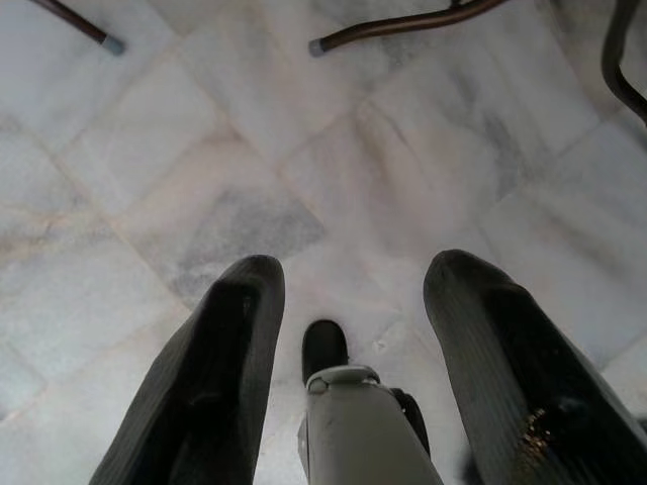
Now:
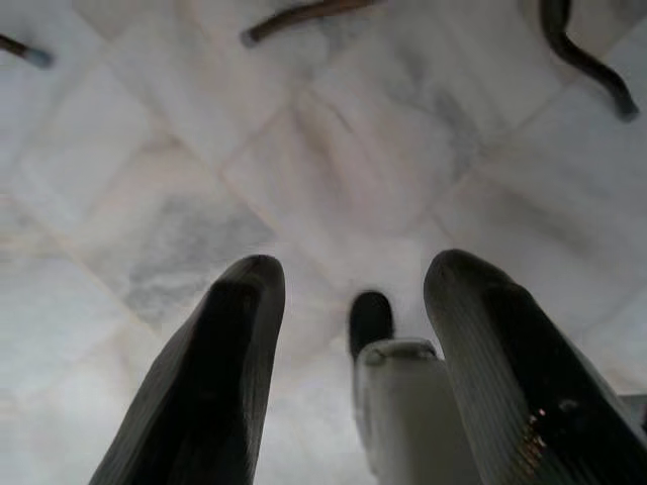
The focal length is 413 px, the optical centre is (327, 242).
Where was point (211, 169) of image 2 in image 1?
[270, 165]
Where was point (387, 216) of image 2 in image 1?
[435, 225]
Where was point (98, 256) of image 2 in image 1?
[149, 239]
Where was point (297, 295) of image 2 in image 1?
[344, 294]
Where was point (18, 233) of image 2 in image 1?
[70, 211]
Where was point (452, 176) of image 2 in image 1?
[498, 192]
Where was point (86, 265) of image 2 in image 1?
[135, 247]
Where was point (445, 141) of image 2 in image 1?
[492, 160]
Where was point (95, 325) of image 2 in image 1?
[138, 309]
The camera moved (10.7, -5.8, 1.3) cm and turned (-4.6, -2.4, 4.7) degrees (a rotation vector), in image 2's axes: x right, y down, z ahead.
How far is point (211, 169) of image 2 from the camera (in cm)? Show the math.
Same point in image 1: (270, 165)
Lens distortion: small
Corrected for the turn = (270, 165) rotated by (4.6, 2.4, -4.7) degrees = (279, 135)
Disparity in x = 279 - 211 = 68 px
Pixels from centre = 279 - 327 = -48 px
Depth = (focal length · move right - pixels from centre · move ahead) / disparity = (413 · 10.7 - (-48) · 1.3) / 68 = (4419.1 - (-62.4)) / 68 = 4481.5 / 68 = 65.9 cm
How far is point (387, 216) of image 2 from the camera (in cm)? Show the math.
Same point in image 1: (435, 225)
Lens distortion: small
Corrected for the turn = (435, 225) rotated by (4.6, 2.4, -4.7) degrees = (451, 182)
Disparity in x = 451 - 387 = 64 px
Pixels from centre = 451 - 327 = 124 px
Depth = (focal length · move right - pixels from centre · move ahead) / disparity = (413 · 10.7 - 124 · 1.3) / 64 = (4419.1 - 161.2) / 64 = 4257.9 / 64 = 66.5 cm
